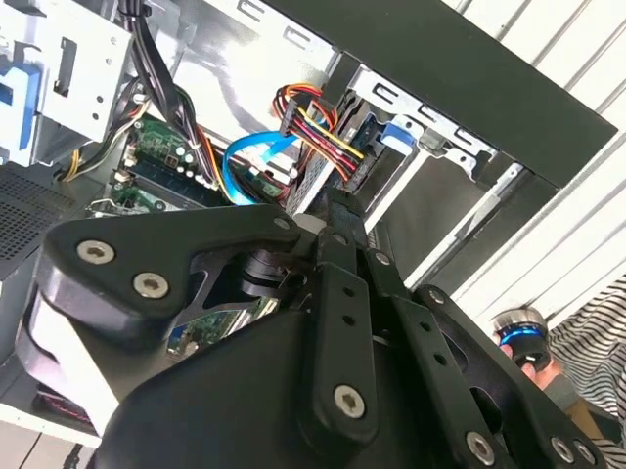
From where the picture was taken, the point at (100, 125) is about 20.0 cm away.
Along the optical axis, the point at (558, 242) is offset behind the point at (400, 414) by 34.5 cm.
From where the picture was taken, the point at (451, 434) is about 6.5 cm away.
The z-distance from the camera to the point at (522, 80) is 16.9 cm.
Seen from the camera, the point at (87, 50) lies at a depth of 18.0 cm.
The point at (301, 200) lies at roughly 24.8 cm from the camera.
